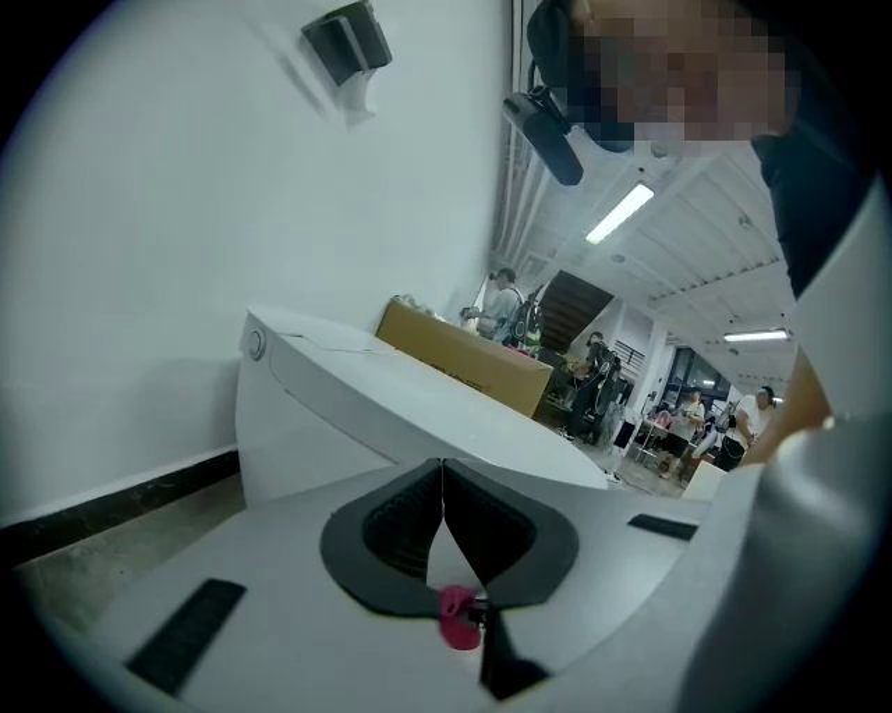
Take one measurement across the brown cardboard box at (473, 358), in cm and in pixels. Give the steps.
True span ≈ 80.0 cm
Edge pixels: (385, 314), (541, 392)
Apparent span = √((541 - 385)² + (392 - 314)²) = 174 px
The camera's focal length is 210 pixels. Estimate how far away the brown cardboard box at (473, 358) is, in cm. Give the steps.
Distance = focal length · true span / apparent span = 210 · 80.0 / 174 = 96.6 cm
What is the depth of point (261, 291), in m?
0.374
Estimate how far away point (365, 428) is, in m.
0.224
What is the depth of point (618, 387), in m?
3.070
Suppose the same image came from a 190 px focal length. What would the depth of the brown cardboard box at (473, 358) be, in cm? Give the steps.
Distance = focal length · true span / apparent span = 190 · 80.0 / 174 = 87.4 cm
